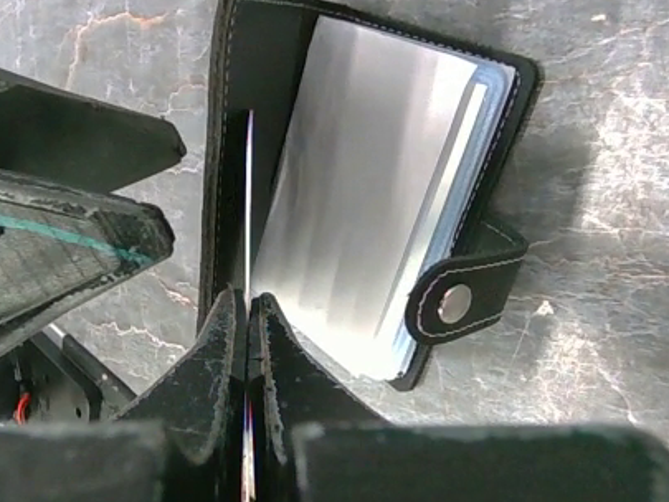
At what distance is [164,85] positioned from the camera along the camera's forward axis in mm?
279

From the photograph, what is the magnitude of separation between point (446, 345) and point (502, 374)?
0.019 meters

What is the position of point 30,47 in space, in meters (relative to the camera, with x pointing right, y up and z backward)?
(-0.180, 0.121, -0.362)

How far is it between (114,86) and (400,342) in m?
0.199

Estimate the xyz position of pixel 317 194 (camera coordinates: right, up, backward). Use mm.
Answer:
(-6, 18, -208)

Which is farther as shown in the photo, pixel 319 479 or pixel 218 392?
pixel 218 392

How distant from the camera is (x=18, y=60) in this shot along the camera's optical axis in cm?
37.4

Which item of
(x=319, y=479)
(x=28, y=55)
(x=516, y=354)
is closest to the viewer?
(x=319, y=479)

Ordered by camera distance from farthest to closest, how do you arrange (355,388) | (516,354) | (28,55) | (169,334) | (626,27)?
1. (28,55)
2. (169,334)
3. (355,388)
4. (516,354)
5. (626,27)

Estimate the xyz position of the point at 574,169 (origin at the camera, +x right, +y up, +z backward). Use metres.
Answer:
(0.060, 0.021, -0.170)

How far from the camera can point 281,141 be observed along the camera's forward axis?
0.209 metres

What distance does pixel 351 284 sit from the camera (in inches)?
7.96

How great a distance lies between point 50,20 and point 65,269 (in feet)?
0.878

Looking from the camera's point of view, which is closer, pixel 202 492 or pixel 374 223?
pixel 202 492

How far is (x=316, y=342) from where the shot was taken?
213 millimetres

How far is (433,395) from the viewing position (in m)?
0.205

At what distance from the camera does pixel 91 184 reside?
0.200 meters

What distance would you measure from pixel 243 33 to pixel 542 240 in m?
0.099

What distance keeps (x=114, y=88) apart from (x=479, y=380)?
0.723 ft

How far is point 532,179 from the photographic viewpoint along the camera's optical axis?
0.177 metres

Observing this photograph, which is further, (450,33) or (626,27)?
(450,33)

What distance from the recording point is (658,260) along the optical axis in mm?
160

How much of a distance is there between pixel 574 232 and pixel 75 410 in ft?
0.930
